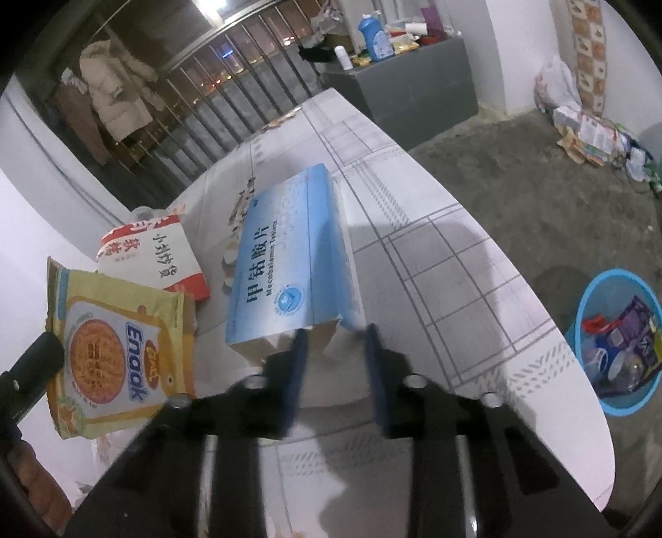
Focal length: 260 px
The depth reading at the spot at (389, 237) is 0.156 m.
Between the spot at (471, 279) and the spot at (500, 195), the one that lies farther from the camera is the spot at (500, 195).
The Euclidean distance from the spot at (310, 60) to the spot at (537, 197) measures 1.543 m.
